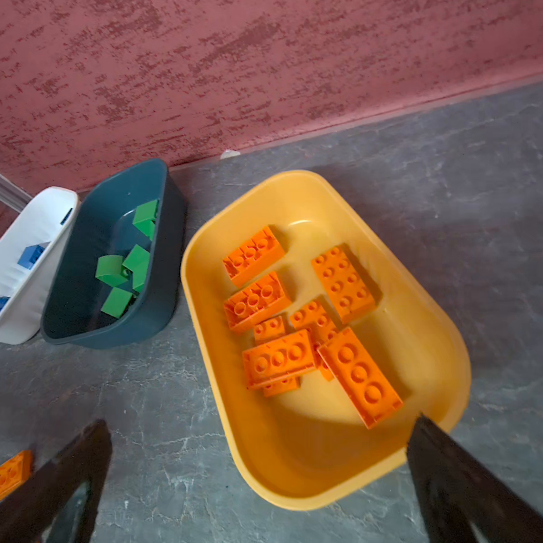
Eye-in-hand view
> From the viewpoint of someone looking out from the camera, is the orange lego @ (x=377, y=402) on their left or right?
Right.
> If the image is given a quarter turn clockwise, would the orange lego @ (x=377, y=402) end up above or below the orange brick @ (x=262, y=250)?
Below.
